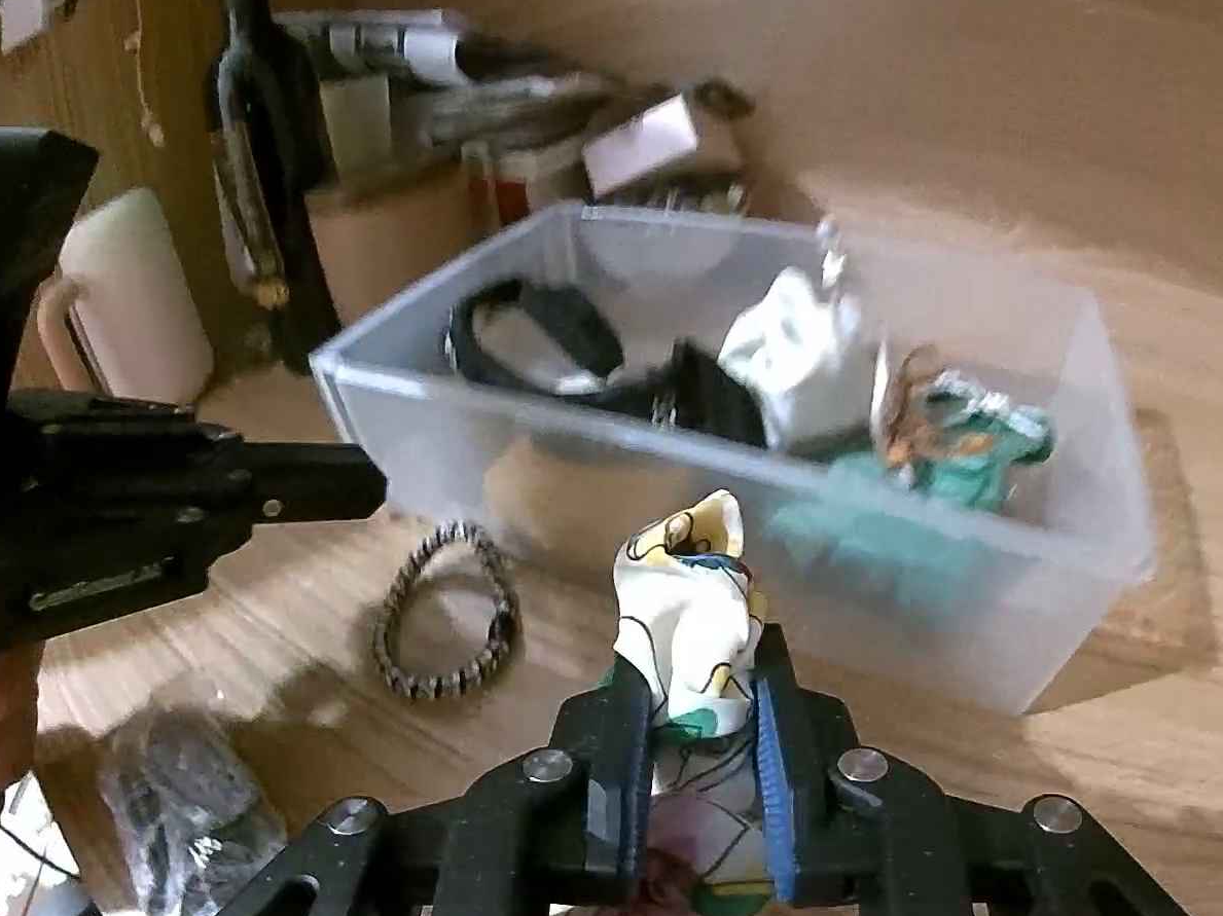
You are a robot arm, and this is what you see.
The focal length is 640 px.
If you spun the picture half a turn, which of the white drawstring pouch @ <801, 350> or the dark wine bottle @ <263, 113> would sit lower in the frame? The dark wine bottle.
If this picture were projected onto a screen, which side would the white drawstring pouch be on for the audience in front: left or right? Right.
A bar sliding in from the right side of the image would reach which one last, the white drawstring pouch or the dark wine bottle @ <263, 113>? The dark wine bottle.
